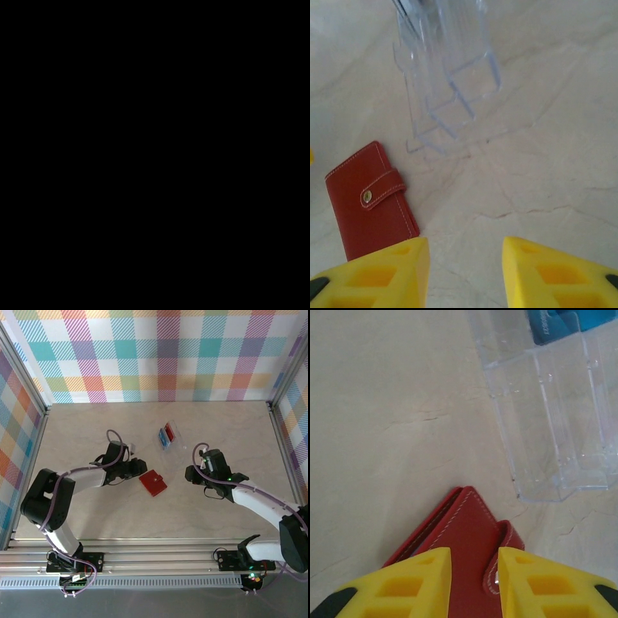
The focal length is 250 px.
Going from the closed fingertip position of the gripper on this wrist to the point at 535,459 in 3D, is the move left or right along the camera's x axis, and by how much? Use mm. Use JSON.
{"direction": "right", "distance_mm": 53}

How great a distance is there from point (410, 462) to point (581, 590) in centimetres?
9.8

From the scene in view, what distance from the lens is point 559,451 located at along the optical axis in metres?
0.22

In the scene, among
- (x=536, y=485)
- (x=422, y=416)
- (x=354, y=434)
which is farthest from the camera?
(x=536, y=485)

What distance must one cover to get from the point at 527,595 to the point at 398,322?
0.14 metres

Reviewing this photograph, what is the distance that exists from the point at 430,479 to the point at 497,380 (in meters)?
0.09

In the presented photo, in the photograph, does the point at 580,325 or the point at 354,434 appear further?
the point at 580,325

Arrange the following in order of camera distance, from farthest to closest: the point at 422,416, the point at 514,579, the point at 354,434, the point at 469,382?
the point at 469,382 → the point at 422,416 → the point at 354,434 → the point at 514,579

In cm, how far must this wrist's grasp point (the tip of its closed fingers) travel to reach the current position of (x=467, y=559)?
4.8

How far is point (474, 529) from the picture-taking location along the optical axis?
14.3 centimetres

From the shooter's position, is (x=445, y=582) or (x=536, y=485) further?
(x=536, y=485)

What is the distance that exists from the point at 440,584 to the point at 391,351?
0.11 metres

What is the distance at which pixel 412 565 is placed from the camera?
0.08 metres

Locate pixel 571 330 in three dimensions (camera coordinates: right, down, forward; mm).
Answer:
(65, -80, 149)

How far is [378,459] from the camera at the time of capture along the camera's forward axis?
123 millimetres

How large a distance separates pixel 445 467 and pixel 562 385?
14.8cm

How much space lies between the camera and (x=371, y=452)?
0.12 meters

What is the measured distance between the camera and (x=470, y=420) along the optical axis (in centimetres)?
15.9

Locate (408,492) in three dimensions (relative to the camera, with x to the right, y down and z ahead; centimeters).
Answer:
(-2.9, 1.5, 13.2)

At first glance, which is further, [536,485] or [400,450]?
[536,485]

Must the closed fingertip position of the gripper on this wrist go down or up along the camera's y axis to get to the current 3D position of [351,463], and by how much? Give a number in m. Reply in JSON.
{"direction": "up", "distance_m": 0.036}

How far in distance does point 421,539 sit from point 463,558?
25mm

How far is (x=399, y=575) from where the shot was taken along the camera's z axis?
0.07 m

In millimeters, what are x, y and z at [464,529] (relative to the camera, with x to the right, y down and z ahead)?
(1, 36, 138)

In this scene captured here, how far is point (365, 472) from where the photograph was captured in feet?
0.39

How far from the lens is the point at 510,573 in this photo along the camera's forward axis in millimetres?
69

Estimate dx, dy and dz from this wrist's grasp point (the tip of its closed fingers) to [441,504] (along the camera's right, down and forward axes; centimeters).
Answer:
(-1.7, -1.3, 5.0)
